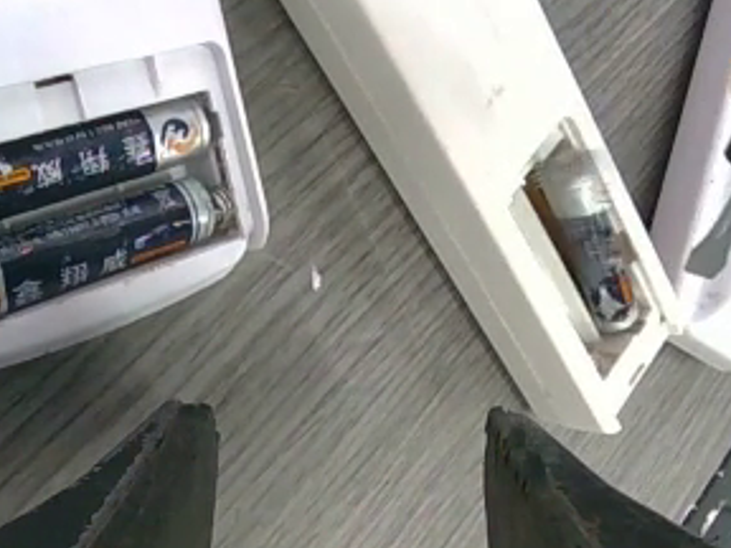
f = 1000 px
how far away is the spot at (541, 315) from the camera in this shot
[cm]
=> I'd say 18.7 cm.
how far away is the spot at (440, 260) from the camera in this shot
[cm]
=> I'd say 19.2 cm.
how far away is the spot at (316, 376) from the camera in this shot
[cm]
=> I'd say 17.6 cm.
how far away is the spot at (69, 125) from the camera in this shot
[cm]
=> I'd say 13.1 cm.
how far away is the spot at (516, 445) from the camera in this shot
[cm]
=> I'd say 12.1 cm.
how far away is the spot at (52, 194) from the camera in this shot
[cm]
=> I'd say 12.9 cm.
